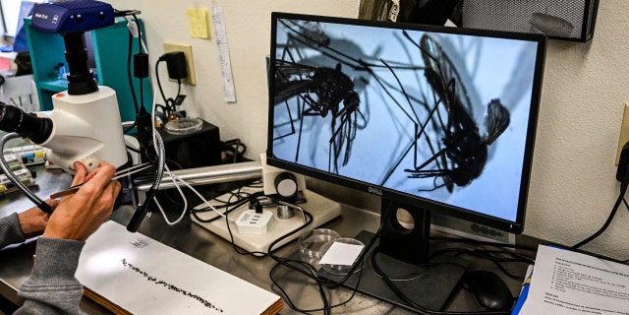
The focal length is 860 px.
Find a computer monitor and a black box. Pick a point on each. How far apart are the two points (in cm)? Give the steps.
Computer monitor: pixel (408, 119), depth ≈ 148.6 cm
Black box: pixel (193, 148), depth ≈ 196.0 cm
Difference across the image ≈ 44.3 cm
Depth difference = 196.0 - 148.6 = 47.4 cm
Distance = √(difference across the image² + depth difference²) = √(44.3² + 47.4²) = 64.9 cm
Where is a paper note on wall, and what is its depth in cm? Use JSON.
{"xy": [223, 54], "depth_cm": 204.8}
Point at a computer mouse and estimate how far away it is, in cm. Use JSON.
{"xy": [488, 289], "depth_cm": 149.7}
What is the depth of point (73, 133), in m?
1.542
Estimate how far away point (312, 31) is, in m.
1.586
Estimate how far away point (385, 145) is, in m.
1.523
